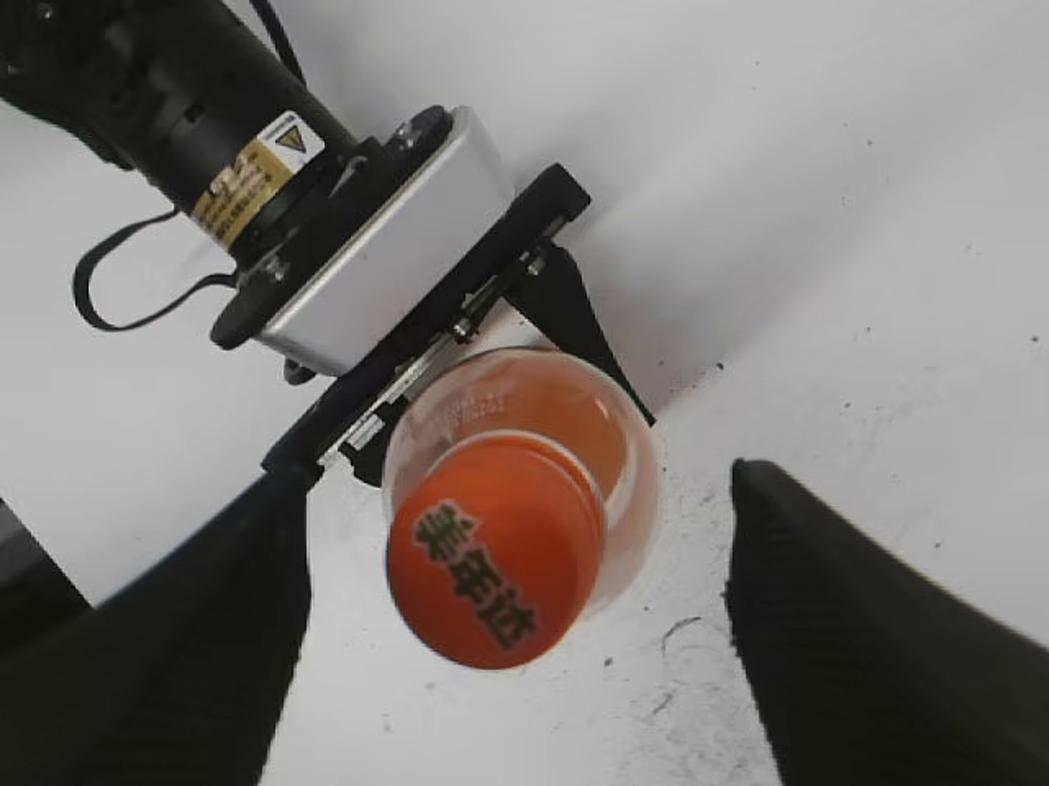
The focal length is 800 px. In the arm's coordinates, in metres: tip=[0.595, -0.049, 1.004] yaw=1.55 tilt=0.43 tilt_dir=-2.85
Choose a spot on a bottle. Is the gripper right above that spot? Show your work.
Bottle: at (522, 474)
Spot straight below the gripper: (520, 530)
Error right in the picture ≈ 0.001 m
Error up in the picture ≈ 0.009 m
Picture right, in the arm's axes = (cos(yaw), sin(yaw)) = (cos(1.55), sin(1.55)) = (0.021, 1.000)
Picture up, in the arm's axes = (-sin(yaw), cos(yaw)) = (-1.000, 0.021)
Move = error right × picture right + error up × picture up = 0.001 × (0.021, 1.000) + 0.009 × (-1.000, 0.021) = (-0.009, 0.001) m
Target = tip + move = (0.595, -0.049) + (-0.009, 0.001) = (0.586, -0.048) m
Length of the move = √((-0.009)² + 0.001²) = 0.009 m
Lined up (within 0.02 m)? 0.009 < 0.02, so yes
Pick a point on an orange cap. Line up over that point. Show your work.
Orange cap: at (497, 539)
Spot straight below the gripper: (520, 530)
Error right in the picture ≈ -0.003 m
Error up in the picture ≈ 0.000 m
Picture right, in the arm's axes = (cos(yaw), sin(yaw)) = (cos(1.55), sin(1.55)) = (0.021, 1.000)
Picture up, in the arm's axes = (-sin(yaw), cos(yaw)) = (-1.000, 0.021)
Move = error right × picture right + error up × picture up = -0.003 × (0.021, 1.000) + 0.000 × (-1.000, 0.021) = (0.000, -0.003) m
Target = tip + move = (0.595, -0.049) + (0.000, -0.003) = (0.595, -0.052) m
Length of the move = √(0.000² + (-0.003)²) = 0.003 m
Lined up before the move (within 0.02 m)? 0.003 < 0.02, so yes
